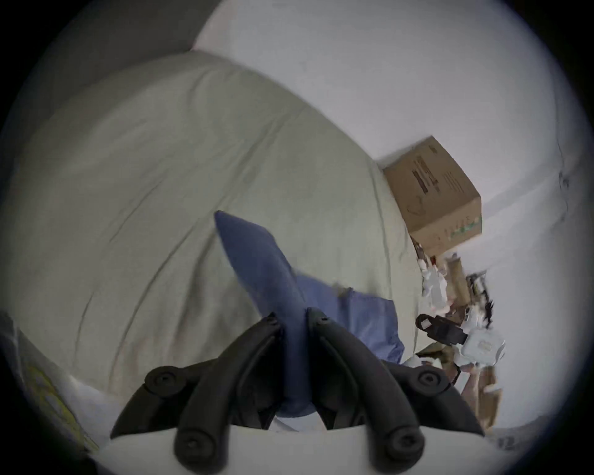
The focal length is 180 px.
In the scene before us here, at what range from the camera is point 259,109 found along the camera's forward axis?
437mm

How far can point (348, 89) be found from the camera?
717 millimetres

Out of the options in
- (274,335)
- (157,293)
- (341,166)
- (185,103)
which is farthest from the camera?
(341,166)

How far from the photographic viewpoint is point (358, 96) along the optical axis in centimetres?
74.7

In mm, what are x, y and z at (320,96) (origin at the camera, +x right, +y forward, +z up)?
(128, 769, 795)

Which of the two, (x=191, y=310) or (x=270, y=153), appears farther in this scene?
(x=270, y=153)

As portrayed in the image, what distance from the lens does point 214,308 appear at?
0.591 feet

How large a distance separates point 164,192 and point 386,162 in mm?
1358

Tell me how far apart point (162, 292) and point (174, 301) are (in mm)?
17

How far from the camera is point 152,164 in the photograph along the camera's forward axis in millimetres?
186

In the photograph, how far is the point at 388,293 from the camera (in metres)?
0.433

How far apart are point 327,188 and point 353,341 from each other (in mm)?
429

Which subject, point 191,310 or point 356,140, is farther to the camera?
point 356,140

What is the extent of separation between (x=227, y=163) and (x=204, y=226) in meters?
0.134

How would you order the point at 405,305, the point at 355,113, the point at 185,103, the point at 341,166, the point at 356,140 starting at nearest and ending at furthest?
1. the point at 185,103
2. the point at 405,305
3. the point at 341,166
4. the point at 355,113
5. the point at 356,140

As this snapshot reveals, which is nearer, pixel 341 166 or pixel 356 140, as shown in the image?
pixel 341 166

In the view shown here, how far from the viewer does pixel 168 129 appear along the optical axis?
220mm

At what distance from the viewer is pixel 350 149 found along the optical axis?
0.821 metres

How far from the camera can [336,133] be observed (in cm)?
82.2

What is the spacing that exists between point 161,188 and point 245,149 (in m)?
0.191

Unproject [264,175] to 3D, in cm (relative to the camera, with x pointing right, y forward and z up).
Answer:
(-6.4, 32.2, 12.2)

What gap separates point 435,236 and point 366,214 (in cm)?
70.6

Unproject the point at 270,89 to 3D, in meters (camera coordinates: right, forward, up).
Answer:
(-0.119, 0.587, 0.654)
